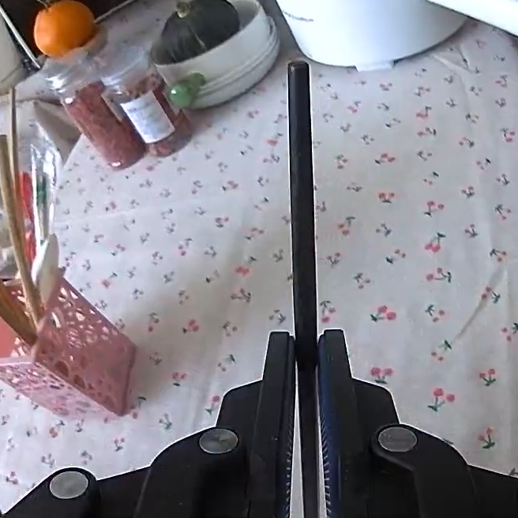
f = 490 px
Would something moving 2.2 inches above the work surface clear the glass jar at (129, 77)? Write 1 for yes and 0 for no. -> 0
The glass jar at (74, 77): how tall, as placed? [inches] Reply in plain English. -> As it sits, the glass jar at (74, 77) is 6.0 inches tall.
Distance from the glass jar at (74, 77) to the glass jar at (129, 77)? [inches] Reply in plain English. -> The real-world distance between the glass jar at (129, 77) and the glass jar at (74, 77) is approximately 2.5 inches.
